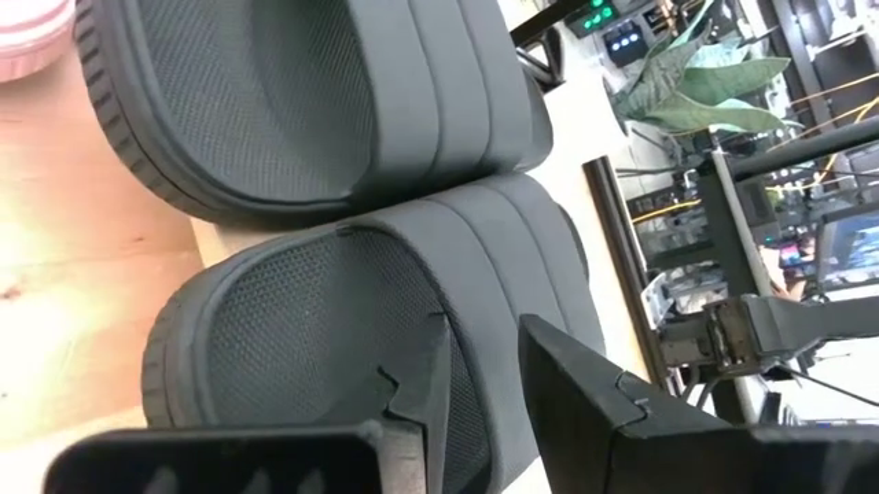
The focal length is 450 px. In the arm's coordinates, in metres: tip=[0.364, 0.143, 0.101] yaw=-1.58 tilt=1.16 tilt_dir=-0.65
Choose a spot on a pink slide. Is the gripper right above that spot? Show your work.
Pink slide: pixel (50, 25)
Spot straight below the gripper: (246, 378)
Error right in the picture ≈ -0.092 m
Error up in the picture ≈ 0.074 m
Picture right, in the arm's axes = (cos(yaw), sin(yaw)) = (cos(-1.58), sin(-1.58)) = (-0.009, -1.000)
Picture up, in the arm's axes = (-sin(yaw), cos(yaw)) = (1.000, -0.009)
Move = error right * picture right + error up * picture up = -0.092 * (-0.009, -1.000) + 0.074 * (1.000, -0.009) = (0.075, 0.091) m
Target = tip + move = (0.364, 0.143) + (0.075, 0.091) = (0.439, 0.234) m
Length of the move = sqrt(0.075^2 + 0.091^2) = 0.118 m
Lined up (within 0.02 m)? 0.118 >= 0.02, so no
